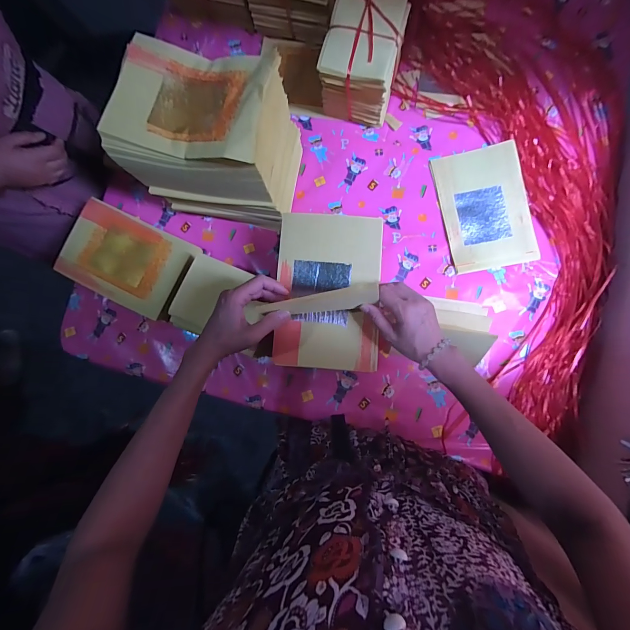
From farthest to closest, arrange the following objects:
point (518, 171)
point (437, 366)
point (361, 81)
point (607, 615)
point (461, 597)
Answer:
point (518, 171), point (361, 81), point (437, 366), point (607, 615), point (461, 597)

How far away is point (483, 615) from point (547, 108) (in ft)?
2.608

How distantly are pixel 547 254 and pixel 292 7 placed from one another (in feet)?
2.204

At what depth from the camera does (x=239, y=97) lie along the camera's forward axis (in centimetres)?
44.4

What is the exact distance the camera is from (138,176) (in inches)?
21.51

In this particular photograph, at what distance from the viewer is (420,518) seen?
29.1 centimetres

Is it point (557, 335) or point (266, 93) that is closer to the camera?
point (266, 93)

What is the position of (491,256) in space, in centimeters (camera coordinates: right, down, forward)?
(34.1, -11.4, 60.6)

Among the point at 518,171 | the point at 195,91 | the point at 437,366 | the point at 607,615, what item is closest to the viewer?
the point at 607,615

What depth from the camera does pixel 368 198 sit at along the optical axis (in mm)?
647

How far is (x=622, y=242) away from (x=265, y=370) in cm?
69.0

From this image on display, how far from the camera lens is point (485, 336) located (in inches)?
20.90

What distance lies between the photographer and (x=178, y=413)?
1.279 ft

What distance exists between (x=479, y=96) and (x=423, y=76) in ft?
0.396

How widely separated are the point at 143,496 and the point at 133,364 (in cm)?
37.4

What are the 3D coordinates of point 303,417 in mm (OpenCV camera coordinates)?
(-20, 191, 628)

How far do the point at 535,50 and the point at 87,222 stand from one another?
3.053 feet

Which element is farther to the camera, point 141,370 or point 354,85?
point 141,370

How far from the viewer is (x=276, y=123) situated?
1.618 ft

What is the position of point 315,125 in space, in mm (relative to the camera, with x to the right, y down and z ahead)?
(2, -395, 665)

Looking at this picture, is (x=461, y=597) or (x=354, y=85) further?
(x=354, y=85)

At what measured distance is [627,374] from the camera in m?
0.481

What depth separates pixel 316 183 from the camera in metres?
0.660
